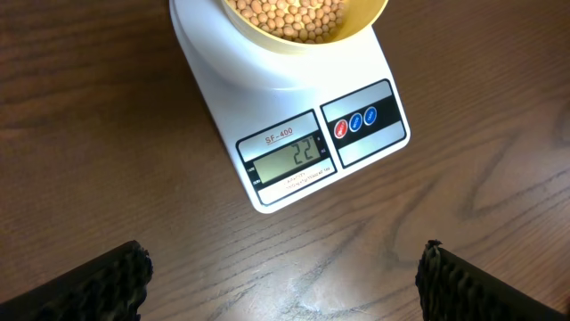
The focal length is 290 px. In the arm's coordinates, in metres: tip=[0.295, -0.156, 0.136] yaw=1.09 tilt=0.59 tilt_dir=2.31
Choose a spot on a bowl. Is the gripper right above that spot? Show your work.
Bowl: at (361, 21)
Where the gripper would land: (246, 217)
Error right in the image ~ 0.061 m
Error up in the image ~ 0.130 m
Image right, in the arm's axes = (cos(yaw), sin(yaw)) = (cos(1.09), sin(1.09)) = (0.462, 0.887)
Image up, in the arm's axes = (-sin(yaw), cos(yaw)) = (-0.887, 0.462)
Move = error right * image right + error up * image up = 0.061 * (0.462, 0.887) + 0.130 * (-0.887, 0.462) = (-0.087, 0.114) m
Target = tip + move = (0.295, -0.156) + (-0.087, 0.114) = (0.208, -0.042) m
Length of the move = sqrt((-0.087)**2 + 0.114**2) = 0.143 m
Lined up (within 0.02 m)? 0.143 >= 0.02, so no
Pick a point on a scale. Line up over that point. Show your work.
Scale: at (307, 110)
Where the gripper would land: (246, 217)
Error right in the image ~ 0.043 m
Error up in the image ~ 0.086 m
Image right, in the arm's axes = (cos(yaw), sin(yaw)) = (cos(1.09), sin(1.09)) = (0.462, 0.887)
Image up, in the arm's axes = (-sin(yaw), cos(yaw)) = (-0.887, 0.462)
Move = error right * image right + error up * image up = 0.043 * (0.462, 0.887) + 0.086 * (-0.887, 0.462) = (-0.056, 0.078) m
Target = tip + move = (0.295, -0.156) + (-0.056, 0.078) = (0.239, -0.078) m
Length of the move = sqrt((-0.056)**2 + 0.078**2) = 0.096 m
Lined up to begin with (within 0.02 m)? 0.096 >= 0.02, so no
